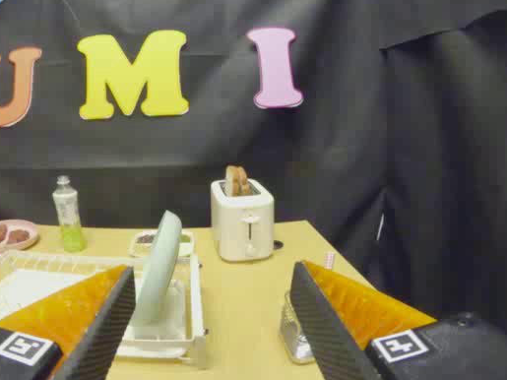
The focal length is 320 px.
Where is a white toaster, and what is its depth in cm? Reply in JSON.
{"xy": [243, 220], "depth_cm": 66.2}
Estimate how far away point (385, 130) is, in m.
1.031
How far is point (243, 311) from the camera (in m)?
0.475
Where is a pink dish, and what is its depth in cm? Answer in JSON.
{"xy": [13, 239], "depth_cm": 69.4}
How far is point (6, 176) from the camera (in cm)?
91.6
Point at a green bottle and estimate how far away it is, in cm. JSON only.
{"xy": [68, 215], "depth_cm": 71.7}
